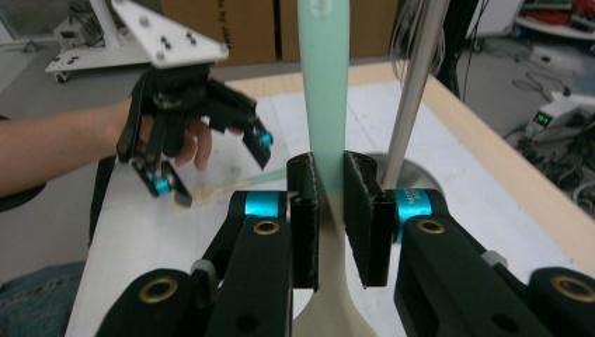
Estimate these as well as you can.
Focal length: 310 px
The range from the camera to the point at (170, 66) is twenty-five centimetres.
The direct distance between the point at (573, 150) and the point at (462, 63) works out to ninety centimetres.
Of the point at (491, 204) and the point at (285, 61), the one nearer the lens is the point at (491, 204).
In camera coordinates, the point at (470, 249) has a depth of six centimetres.
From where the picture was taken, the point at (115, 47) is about one hundred ninety-seven centimetres away.
